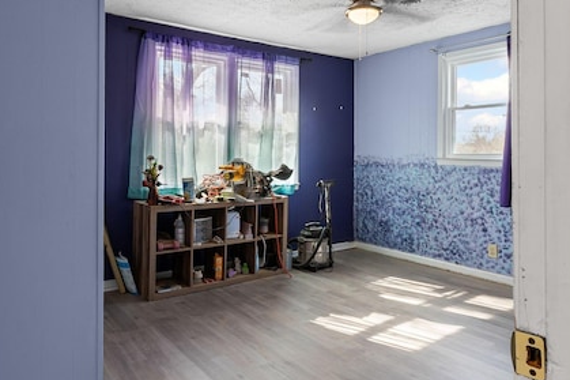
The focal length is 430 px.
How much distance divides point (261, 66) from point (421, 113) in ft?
5.89

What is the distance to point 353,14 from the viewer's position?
307cm

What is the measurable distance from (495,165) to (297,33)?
2267 mm

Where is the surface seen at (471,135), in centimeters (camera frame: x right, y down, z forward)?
(184, -55, 439)

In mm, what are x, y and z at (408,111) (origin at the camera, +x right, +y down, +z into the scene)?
(1361, -882, 4848)

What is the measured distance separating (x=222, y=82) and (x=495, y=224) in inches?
116

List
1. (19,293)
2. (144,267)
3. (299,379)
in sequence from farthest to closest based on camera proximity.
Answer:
(144,267)
(299,379)
(19,293)

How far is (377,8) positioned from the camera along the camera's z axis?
3055mm

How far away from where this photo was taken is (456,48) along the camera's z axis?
4.37 meters

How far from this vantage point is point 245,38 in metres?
4.39

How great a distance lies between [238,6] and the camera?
11.1ft

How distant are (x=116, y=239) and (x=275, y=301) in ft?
4.98

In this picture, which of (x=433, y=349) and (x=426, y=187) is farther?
(x=426, y=187)

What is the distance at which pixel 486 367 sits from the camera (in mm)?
2494

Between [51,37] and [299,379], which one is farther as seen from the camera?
[299,379]

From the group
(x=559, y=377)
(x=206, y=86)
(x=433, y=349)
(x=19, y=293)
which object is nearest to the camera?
(x=559, y=377)

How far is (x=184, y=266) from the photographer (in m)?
3.78

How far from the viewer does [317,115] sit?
16.7ft

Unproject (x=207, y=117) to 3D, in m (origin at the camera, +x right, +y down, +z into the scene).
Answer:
(-0.77, -0.71, 4.17)

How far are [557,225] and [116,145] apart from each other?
12.1 feet

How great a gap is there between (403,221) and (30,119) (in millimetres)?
4397

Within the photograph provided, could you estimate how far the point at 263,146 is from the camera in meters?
4.59

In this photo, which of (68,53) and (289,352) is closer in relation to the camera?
(68,53)
